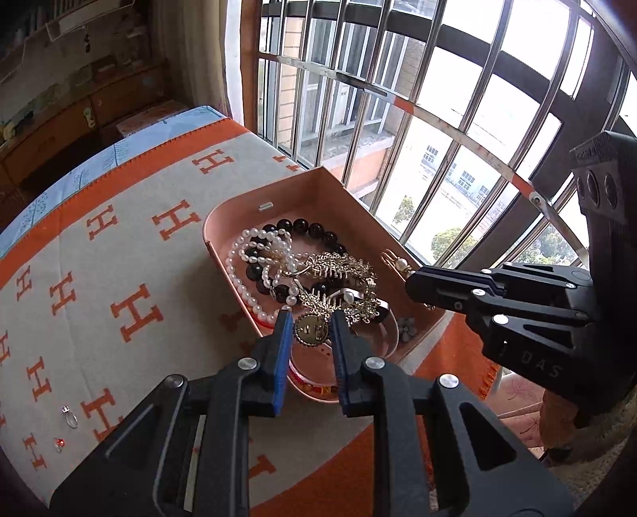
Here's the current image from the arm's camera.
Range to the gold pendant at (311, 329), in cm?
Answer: Approximately 13.2 cm.
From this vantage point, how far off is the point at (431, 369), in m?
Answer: 0.174 m or so.
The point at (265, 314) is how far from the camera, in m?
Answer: The depth is 0.183 m.
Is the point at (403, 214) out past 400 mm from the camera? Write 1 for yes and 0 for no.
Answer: 1
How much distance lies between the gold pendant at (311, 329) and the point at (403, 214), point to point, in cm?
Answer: Around 55.2 cm.
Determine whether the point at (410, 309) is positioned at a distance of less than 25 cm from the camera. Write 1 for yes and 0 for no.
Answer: 1
